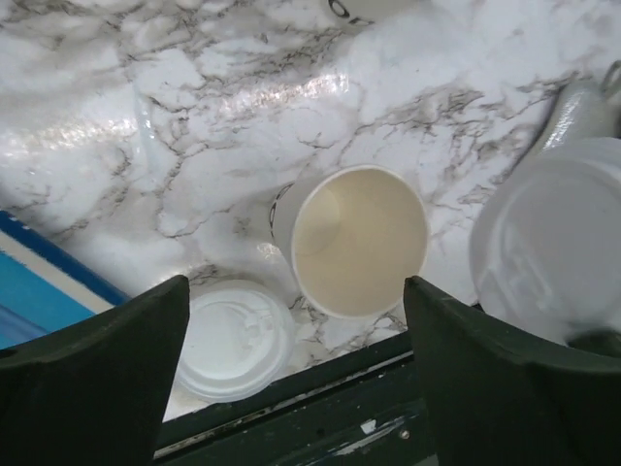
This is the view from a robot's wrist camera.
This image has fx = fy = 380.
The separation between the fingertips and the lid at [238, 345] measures 168mm.
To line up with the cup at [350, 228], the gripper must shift right.
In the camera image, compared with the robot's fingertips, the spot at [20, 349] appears lower.
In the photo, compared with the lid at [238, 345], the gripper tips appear higher.
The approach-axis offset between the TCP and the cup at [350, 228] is 127mm.
